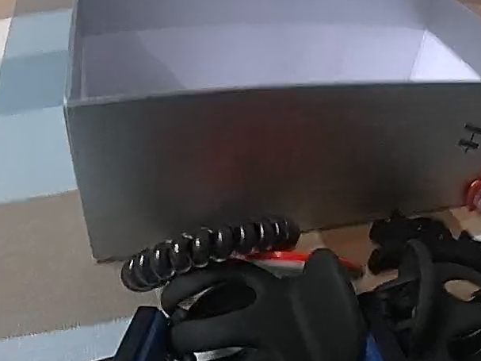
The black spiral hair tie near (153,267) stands 4.2 cm high.
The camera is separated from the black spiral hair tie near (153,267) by 12.2 cm.
